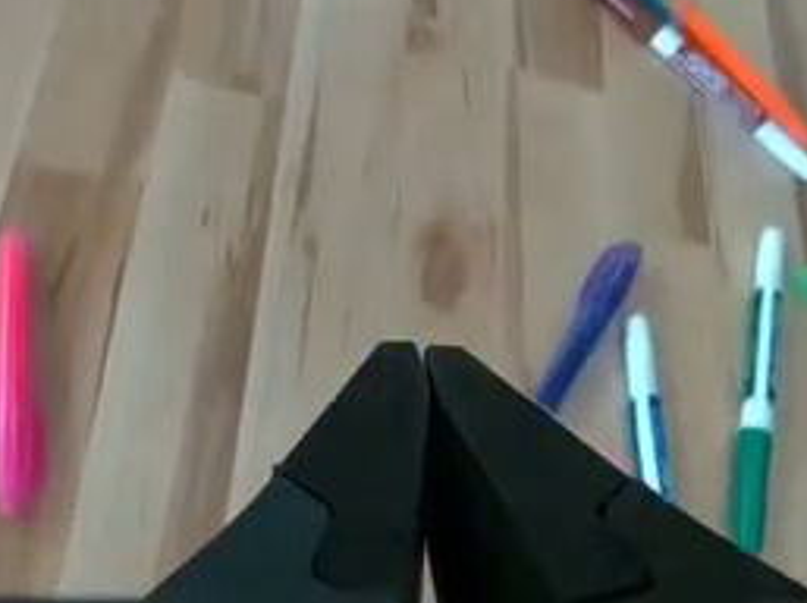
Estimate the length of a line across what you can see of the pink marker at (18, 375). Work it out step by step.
True size: about 9.0 cm
Edges: (18, 230), (18, 516)
Size in pixels = 516 - 230 = 286 px
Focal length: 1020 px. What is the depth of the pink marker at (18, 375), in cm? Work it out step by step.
Distance from the camera = focal length * true size / size in pixels = 1020 * 9.0 / 286 = 32.1 cm
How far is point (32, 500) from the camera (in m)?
0.291
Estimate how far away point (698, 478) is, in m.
0.353
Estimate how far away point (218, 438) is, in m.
0.315
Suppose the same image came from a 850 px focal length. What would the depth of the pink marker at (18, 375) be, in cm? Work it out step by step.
Distance from the camera = focal length * true size / size in pixels = 850 * 9.0 / 286 = 26.7 cm
